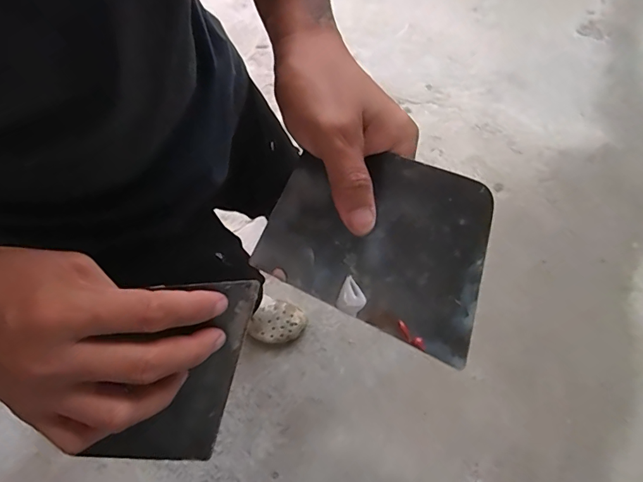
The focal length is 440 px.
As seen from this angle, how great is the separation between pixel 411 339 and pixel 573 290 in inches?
42.92

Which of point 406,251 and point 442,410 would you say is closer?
point 406,251

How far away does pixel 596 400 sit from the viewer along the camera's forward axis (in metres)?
1.041

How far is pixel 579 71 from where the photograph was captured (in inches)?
56.23

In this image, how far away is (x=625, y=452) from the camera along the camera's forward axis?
0.996 meters

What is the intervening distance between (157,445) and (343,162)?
0.220 metres

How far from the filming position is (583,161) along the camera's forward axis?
1.245 m

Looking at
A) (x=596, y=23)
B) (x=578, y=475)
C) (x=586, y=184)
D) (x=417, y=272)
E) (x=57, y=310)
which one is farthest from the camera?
(x=596, y=23)

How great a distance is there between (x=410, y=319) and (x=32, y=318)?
186 mm

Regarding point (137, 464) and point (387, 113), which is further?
point (137, 464)

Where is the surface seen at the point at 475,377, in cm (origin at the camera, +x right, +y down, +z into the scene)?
(37.8, 33.6, 107.2)

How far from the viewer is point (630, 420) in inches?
40.21

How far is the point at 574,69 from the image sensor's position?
4.711ft

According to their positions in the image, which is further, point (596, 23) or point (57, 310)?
point (596, 23)

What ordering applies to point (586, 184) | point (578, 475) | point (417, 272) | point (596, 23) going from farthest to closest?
1. point (596, 23)
2. point (586, 184)
3. point (578, 475)
4. point (417, 272)

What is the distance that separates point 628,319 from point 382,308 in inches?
45.51

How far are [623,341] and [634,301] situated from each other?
11.4 cm

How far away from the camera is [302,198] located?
268 millimetres

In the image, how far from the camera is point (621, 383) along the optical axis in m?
1.054

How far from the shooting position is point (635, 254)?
3.812 feet

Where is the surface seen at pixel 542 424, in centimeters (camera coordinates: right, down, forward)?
(52.2, 43.4, 103.4)

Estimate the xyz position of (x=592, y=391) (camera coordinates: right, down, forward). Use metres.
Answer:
(0.649, 0.361, 1.051)

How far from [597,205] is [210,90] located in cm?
117.6
